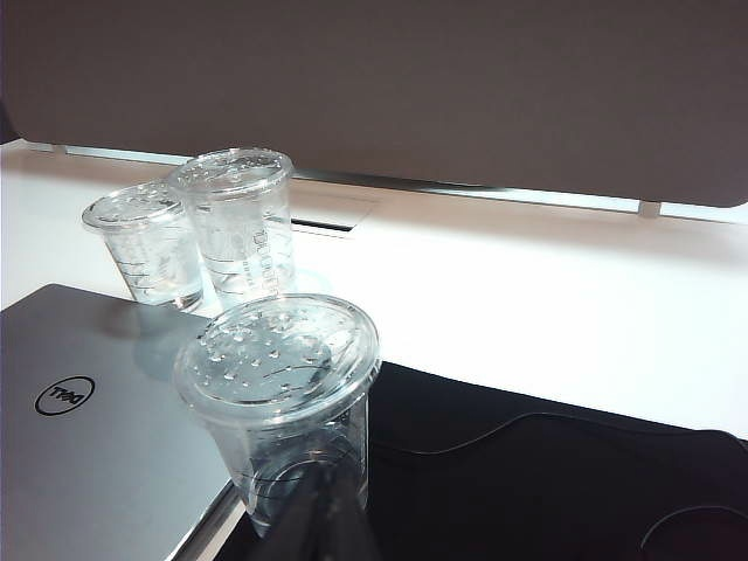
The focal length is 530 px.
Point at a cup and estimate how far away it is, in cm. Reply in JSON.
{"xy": [276, 376], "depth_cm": 23.1}
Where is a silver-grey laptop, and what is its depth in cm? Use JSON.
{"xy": [112, 476], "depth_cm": 32.4}
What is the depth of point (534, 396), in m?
0.38
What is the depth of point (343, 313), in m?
0.26
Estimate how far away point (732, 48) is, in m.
0.49
